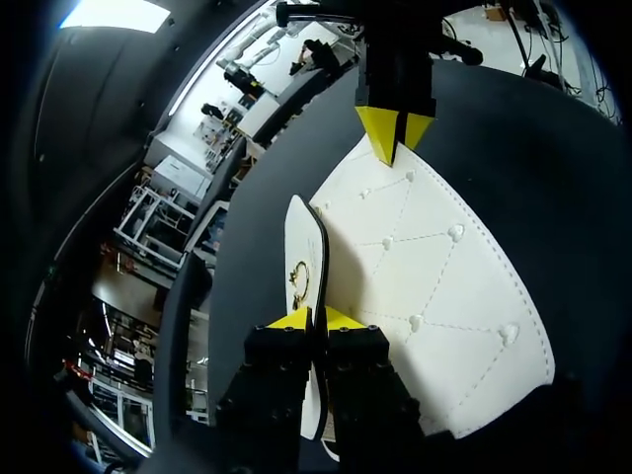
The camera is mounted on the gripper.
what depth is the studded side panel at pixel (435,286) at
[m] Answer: 0.074 metres.
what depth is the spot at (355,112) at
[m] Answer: 0.349 metres.
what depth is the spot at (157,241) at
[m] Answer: 2.823 metres.
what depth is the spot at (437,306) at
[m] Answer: 0.069 metres.
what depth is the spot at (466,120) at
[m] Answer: 0.157 metres.
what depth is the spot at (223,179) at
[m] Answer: 1.514 metres.
